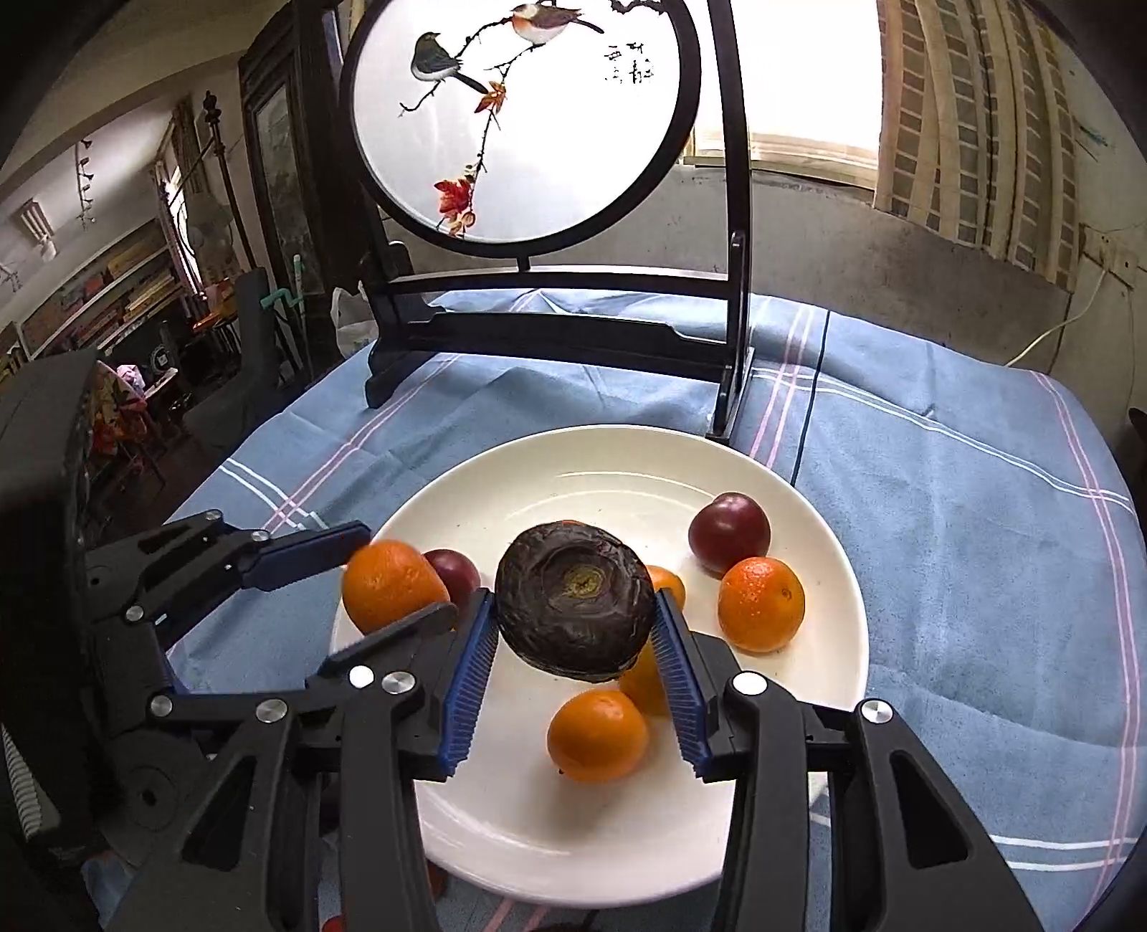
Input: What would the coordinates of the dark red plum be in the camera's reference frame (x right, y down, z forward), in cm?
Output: 7.3, 2.1, 20.2
